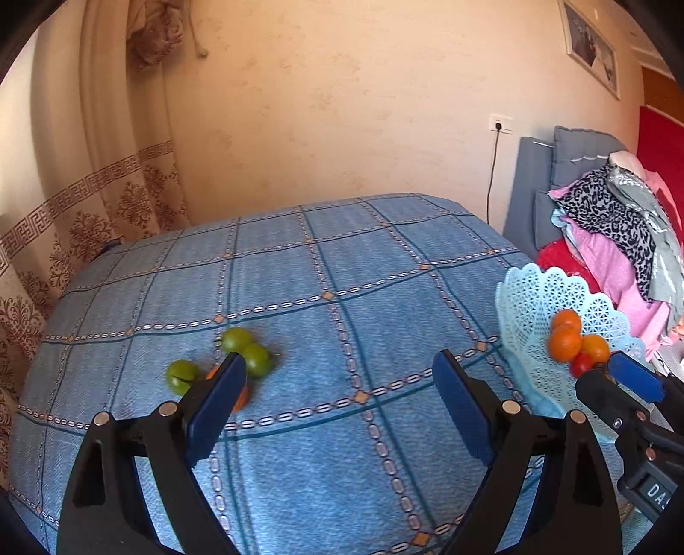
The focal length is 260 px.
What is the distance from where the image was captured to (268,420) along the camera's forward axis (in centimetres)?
18.4

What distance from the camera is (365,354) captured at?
232 millimetres

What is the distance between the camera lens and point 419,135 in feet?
3.273

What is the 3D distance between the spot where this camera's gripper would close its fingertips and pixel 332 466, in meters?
0.100

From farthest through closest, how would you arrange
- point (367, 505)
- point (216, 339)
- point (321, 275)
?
point (321, 275), point (216, 339), point (367, 505)

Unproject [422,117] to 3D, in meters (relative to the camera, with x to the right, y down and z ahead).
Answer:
(0.366, -0.723, 0.946)

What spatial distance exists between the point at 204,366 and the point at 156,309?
121mm

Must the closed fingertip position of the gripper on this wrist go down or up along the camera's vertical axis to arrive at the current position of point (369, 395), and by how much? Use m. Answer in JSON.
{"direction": "down", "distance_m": 0.059}

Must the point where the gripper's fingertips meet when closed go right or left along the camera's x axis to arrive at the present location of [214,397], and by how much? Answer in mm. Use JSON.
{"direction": "left", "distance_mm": 44}

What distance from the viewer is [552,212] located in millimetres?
1006

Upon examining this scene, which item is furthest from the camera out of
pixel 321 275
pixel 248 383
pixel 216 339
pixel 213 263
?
pixel 213 263

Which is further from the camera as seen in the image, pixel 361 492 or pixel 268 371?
pixel 268 371

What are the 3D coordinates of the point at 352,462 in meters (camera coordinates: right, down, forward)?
(0.010, 0.130, 0.157)

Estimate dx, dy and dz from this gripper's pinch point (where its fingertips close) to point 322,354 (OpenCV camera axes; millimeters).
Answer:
(-15, 31, 103)

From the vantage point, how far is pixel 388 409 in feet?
0.622

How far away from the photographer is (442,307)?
27.0 cm

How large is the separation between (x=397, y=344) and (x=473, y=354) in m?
0.076

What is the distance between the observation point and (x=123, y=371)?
19.8 cm

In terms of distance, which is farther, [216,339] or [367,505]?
[216,339]

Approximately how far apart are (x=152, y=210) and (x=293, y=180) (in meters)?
0.592

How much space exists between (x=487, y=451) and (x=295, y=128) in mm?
1089

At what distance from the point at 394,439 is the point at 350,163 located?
3.487 ft

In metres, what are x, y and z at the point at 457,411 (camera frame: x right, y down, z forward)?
(0.045, 0.049, 0.084)

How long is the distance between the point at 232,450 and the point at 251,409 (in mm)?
40

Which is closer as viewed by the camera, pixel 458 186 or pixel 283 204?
pixel 283 204

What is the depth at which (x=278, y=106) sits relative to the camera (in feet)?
2.721

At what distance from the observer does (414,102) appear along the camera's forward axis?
0.901 meters
